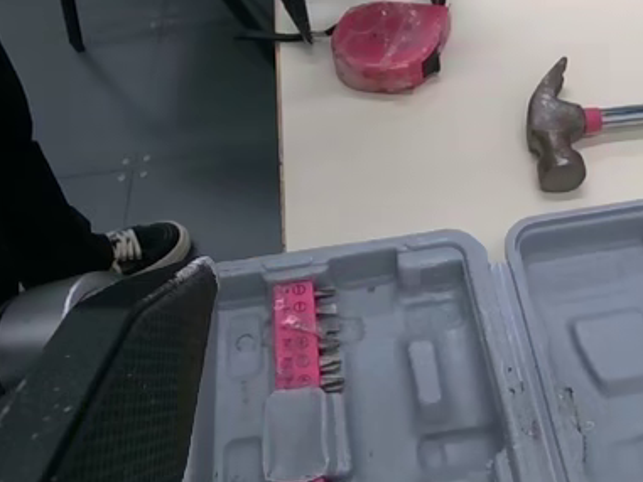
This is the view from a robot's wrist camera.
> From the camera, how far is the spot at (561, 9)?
Approx. 357mm
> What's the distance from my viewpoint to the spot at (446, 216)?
Approx. 288mm
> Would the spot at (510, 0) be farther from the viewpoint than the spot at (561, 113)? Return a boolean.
True
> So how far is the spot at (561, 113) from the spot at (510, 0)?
Approx. 112mm
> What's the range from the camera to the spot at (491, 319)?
Approx. 236mm
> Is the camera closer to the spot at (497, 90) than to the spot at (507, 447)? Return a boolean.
False
